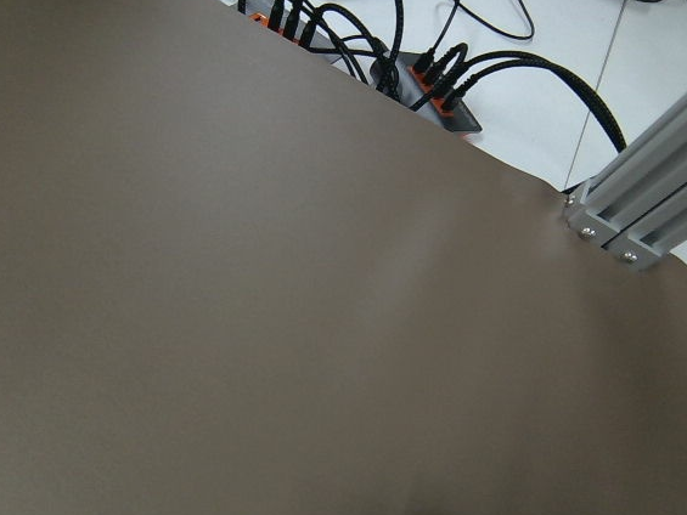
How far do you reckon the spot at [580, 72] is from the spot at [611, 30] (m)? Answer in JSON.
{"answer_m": 0.102}
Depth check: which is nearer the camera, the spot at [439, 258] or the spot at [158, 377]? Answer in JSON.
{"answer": "spot at [158, 377]"}
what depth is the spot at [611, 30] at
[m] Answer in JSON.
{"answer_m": 0.657}
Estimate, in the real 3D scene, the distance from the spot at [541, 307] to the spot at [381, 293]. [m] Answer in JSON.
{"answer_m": 0.106}
